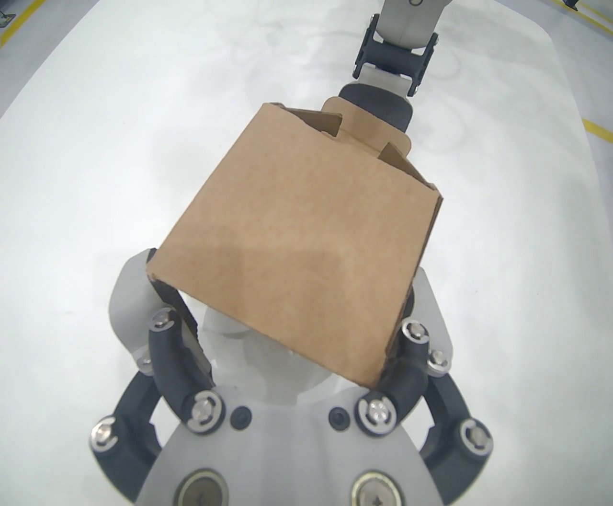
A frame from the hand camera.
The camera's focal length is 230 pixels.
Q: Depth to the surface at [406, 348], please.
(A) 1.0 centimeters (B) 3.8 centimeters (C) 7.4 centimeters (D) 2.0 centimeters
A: (C) 7.4 centimeters
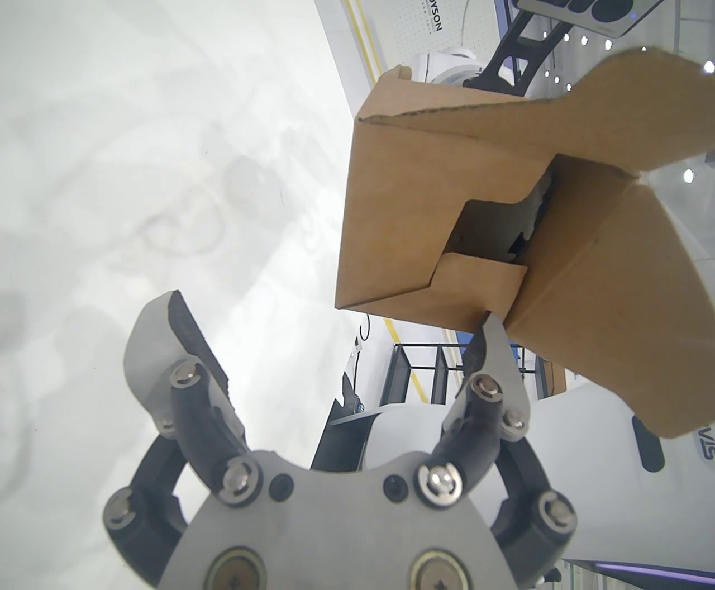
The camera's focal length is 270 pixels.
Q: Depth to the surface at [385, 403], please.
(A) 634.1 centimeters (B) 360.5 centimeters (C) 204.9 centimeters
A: (C) 204.9 centimeters
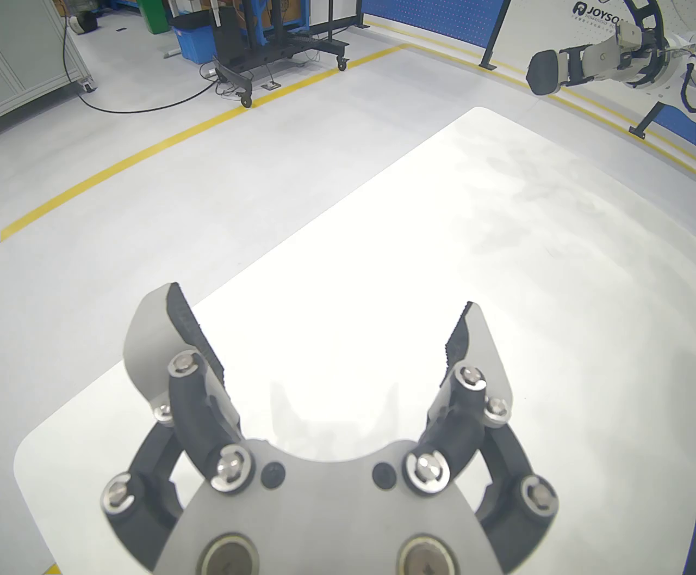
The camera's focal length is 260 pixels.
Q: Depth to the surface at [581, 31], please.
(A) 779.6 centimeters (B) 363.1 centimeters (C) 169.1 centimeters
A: (C) 169.1 centimeters
